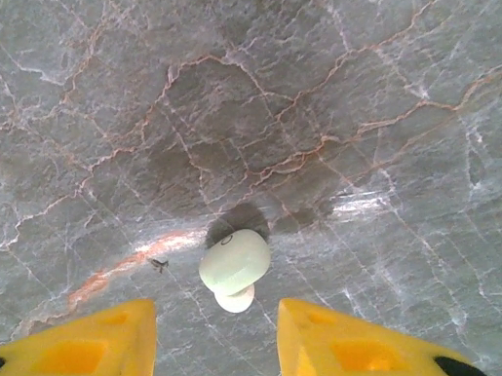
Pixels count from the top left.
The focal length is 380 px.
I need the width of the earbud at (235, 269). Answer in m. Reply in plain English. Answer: Roughly 0.017 meters.
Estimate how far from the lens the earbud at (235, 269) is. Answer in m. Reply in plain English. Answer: Estimated at 0.105 meters.
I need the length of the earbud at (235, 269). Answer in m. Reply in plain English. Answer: Around 0.024 meters long.
